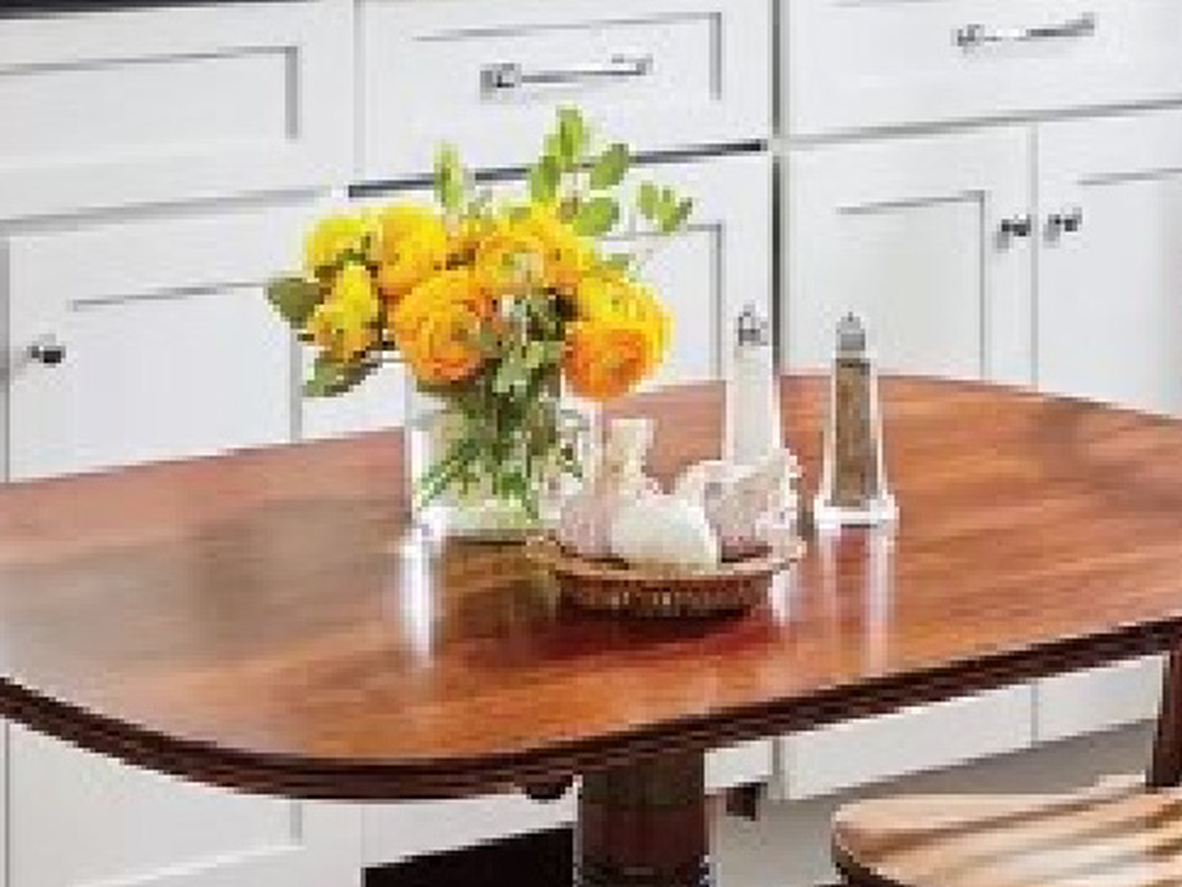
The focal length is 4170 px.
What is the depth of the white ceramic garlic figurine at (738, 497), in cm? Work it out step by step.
Endpoints: (678, 489), (796, 489)
Actual span ≈ 6.4 cm
Span in the image = 796 - 678 = 118 px
Distance = focal length · actual span / span in the image = 4170 · 6.4 / 118 = 226.2 cm
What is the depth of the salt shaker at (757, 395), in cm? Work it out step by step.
Endpoints: (753, 305), (753, 466)
Actual span ≈ 8.8 cm
Span in the image = 466 - 305 = 161 px
Distance = focal length · actual span / span in the image = 4170 · 8.8 / 161 = 227.9 cm
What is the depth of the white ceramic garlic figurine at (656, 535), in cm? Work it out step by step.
Endpoints: (606, 537), (717, 537)
Actual span ≈ 5.7 cm
Span in the image = 717 - 606 = 111 px
Distance = focal length · actual span / span in the image = 4170 · 5.7 / 111 = 214.1 cm
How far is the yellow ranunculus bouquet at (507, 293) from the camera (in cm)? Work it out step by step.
Endpoints: (683, 194), (429, 506)
Actual span ≈ 21.5 cm
Span in the image = √((683 - 429)² + (506 - 194)²) = 402 px
Distance = focal length · actual span / span in the image = 4170 · 21.5 / 402 = 223.0 cm
